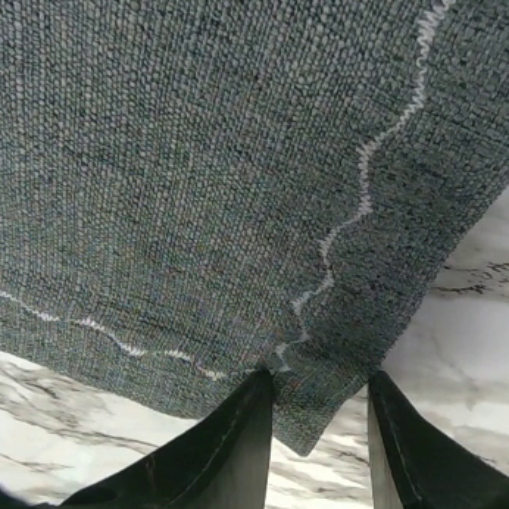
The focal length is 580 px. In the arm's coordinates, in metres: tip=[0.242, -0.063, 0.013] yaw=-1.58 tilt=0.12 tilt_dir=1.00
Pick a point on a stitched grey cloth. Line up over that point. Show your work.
Stitched grey cloth: at (164, 175)
Where the gripper would land: (319, 381)
Offset right in the image ≈ -0.027 m
Offset up in the image ≈ 0.062 m
Image right, in the arm's axes = (cos(yaw), sin(yaw)) = (cos(-1.58), sin(-1.58)) = (-0.009, -1.000)
Image up, in the arm's axes = (-sin(yaw), cos(yaw)) = (1.000, -0.009)
Move = offset right × image right + offset up × image up = -0.027 × (-0.009, -1.000) + 0.062 × (1.000, -0.009) = (0.062, 0.026) m
Target = tip + move = (0.242, -0.063) + (0.062, 0.026) = (0.304, -0.037) m
Length of the move = √(0.062² + 0.026²) = 0.067 m
Already lined up (within 0.02 m)? 0.067 ≥ 0.02, so no
